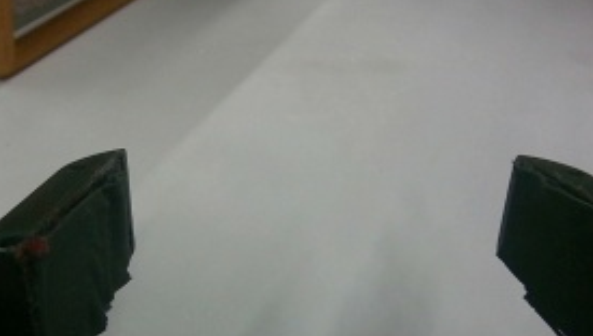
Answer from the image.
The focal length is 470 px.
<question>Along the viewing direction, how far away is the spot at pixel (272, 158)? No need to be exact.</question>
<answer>about 7in</answer>
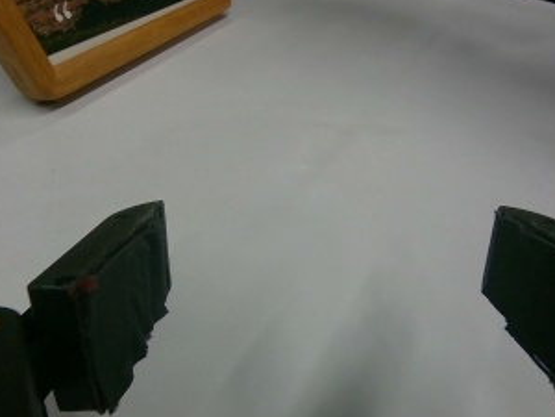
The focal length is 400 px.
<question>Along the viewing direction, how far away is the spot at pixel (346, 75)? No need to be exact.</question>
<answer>about 11in</answer>
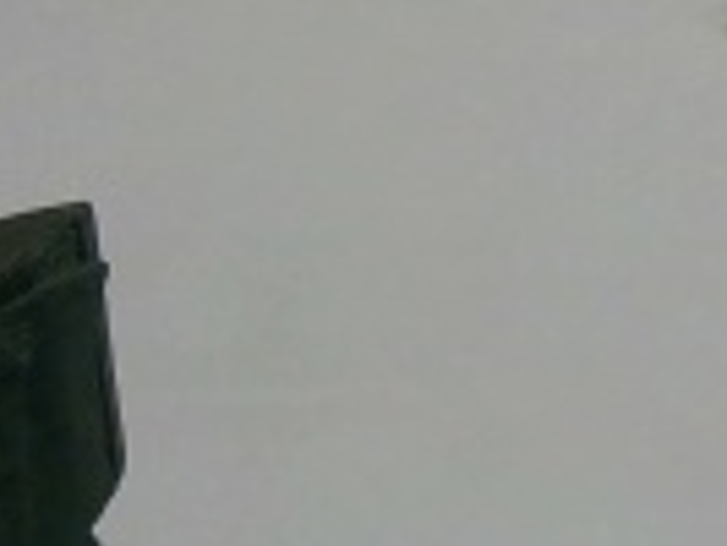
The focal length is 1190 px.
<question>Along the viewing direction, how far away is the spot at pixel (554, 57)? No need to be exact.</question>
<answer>about 16in</answer>
